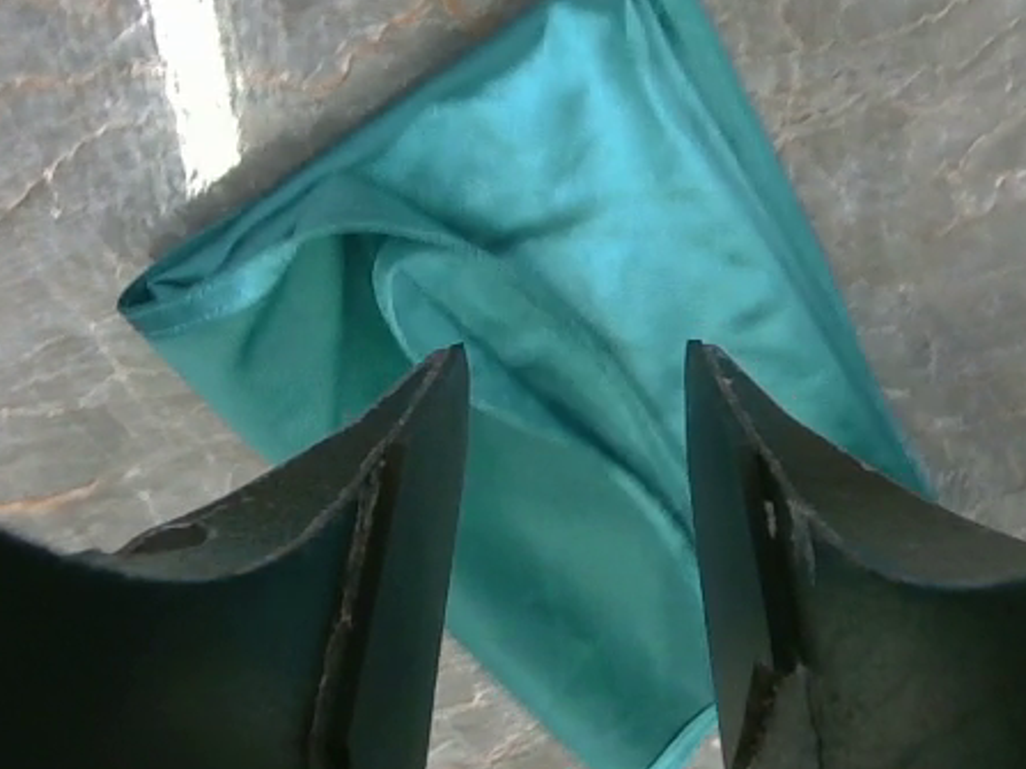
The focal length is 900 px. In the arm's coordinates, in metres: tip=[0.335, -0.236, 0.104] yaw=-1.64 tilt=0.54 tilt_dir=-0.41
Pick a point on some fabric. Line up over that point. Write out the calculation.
Fabric: pixel (574, 205)
Where the gripper would land: (510, 205)
Error right in the picture ≈ 0.017 m
Error up in the picture ≈ -0.002 m
Picture right, in the arm's axes = (cos(yaw), sin(yaw)) = (cos(-1.64), sin(-1.64)) = (-0.069, -0.998)
Picture up, in the arm's axes = (-sin(yaw), cos(yaw)) = (0.998, -0.069)
Move = error right * picture right + error up * picture up = 0.017 * (-0.069, -0.998) + (-0.002) * (0.998, -0.069) = (-0.003, -0.017) m
Target = tip + move = (0.335, -0.236) + (-0.003, -0.017) = (0.332, -0.253) m
Distance to move = sqrt((-0.003)^2 + (-0.017)^2) = 0.017 m
Lined up before the move (within 0.02 m)? 0.017 < 0.02, so yes
